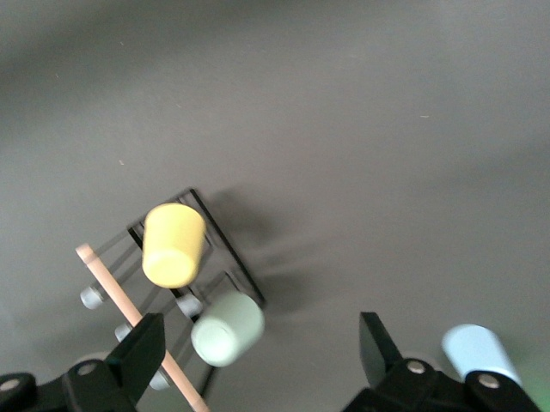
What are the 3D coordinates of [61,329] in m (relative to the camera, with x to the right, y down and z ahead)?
(-0.405, 0.229, 0.618)

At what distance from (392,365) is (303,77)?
0.396 meters

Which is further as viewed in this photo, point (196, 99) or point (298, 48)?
point (196, 99)

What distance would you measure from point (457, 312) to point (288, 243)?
289 mm

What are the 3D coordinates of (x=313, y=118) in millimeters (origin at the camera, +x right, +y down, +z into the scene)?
(49, -121, 453)

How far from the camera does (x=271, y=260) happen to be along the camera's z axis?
52.6 centimetres

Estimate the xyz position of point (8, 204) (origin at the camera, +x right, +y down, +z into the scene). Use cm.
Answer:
(-44.7, -0.4, 54.8)

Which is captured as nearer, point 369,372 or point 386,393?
point 386,393

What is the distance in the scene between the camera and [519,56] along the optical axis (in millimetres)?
404

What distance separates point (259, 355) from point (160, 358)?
48.2 centimetres

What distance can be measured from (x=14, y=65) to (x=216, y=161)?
322 mm

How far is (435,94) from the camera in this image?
0.427 m

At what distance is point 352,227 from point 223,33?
1.060ft

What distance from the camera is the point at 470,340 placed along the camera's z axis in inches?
19.64

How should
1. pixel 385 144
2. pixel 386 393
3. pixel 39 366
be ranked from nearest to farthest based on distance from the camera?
pixel 386 393 → pixel 385 144 → pixel 39 366

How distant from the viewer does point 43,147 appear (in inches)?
20.05

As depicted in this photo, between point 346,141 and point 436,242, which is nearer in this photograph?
point 346,141

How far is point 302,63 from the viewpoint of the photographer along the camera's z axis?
0.433m

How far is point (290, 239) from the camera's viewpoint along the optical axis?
51.2 cm

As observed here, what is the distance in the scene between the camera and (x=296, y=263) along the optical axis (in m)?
0.523

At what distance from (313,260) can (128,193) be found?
1.006 ft

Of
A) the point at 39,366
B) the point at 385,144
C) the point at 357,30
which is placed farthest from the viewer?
the point at 39,366

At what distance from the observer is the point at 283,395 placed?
60.8 centimetres
